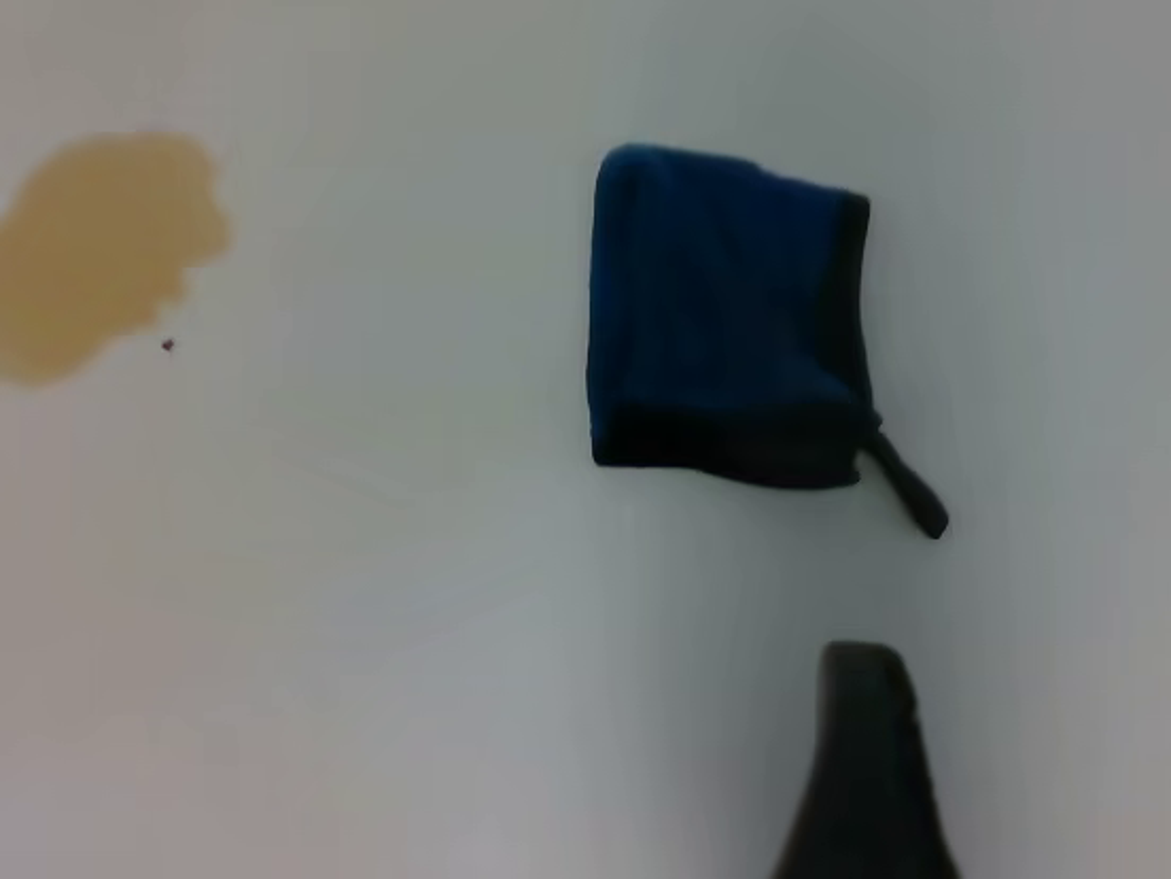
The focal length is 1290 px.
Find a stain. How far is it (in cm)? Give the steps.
Location: (107, 226)
Opposite edges: (114, 136), (114, 336)
Size in pixels = 336 − 136 = 200 px
Real size ≈ 7.6 cm
Distance = focal length × real size ÷ size in pixels = 1290 × 7.6 ÷ 200 = 49.0 cm
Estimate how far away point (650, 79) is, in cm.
49.0
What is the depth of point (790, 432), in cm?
43.5
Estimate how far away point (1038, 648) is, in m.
0.44
